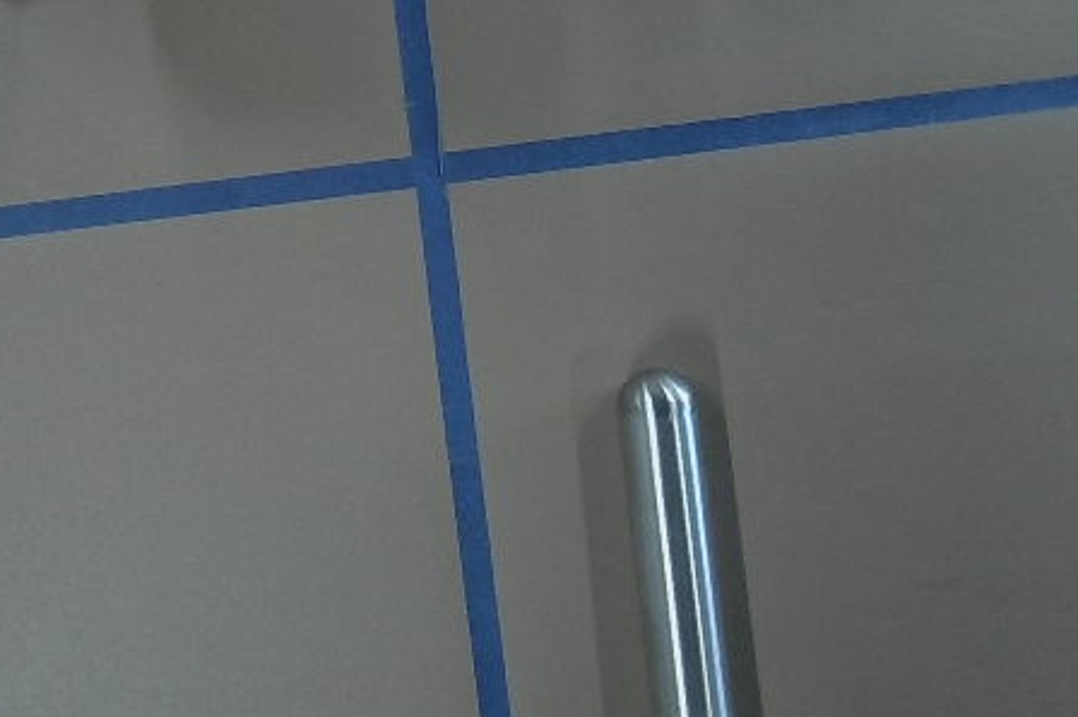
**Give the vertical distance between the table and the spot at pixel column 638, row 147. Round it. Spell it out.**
zero centimetres

